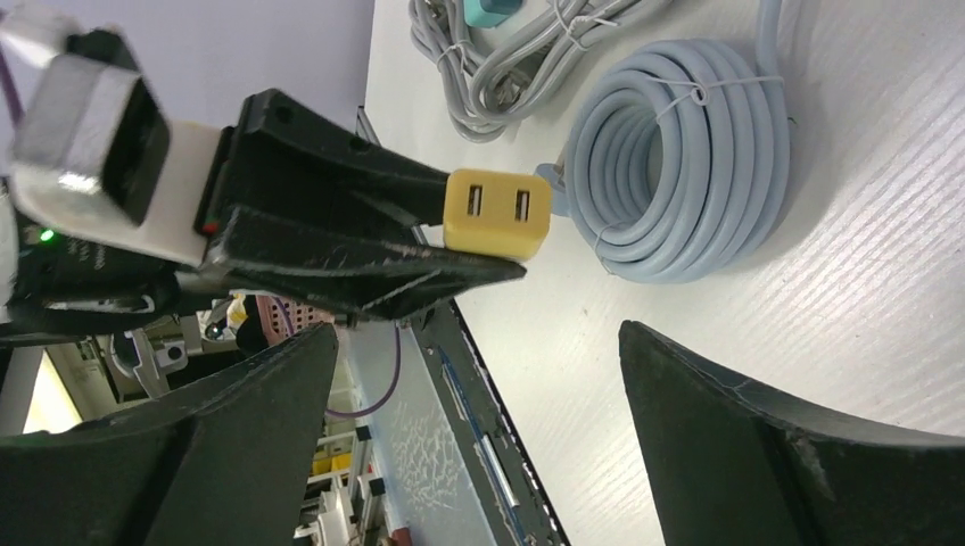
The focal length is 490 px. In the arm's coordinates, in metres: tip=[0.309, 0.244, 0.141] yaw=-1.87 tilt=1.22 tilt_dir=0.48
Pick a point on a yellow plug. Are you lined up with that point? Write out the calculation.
Yellow plug: pixel (497, 201)
Where the gripper would land if lowered vertically: (752, 290)
Gap right in the picture ≈ -0.033 m
Gap up in the picture ≈ 0.038 m
Picture right, in the arm's axes = (cos(yaw), sin(yaw)) = (cos(-1.87), sin(-1.87)) = (-0.295, -0.956)
Picture up, in the arm's axes = (-sin(yaw), cos(yaw)) = (0.956, -0.295)
Move = gap right · picture right + gap up · picture up = -0.033 · (-0.295, -0.956) + 0.038 · (0.956, -0.295) = (0.046, 0.020) m
Target = tip + move = (0.309, 0.244) + (0.046, 0.020) = (0.355, 0.264) m
Distance to move = √(0.046² + 0.020²) = 0.050 m
Lined up (within 0.02 m)? 0.050 ≥ 0.02, so no
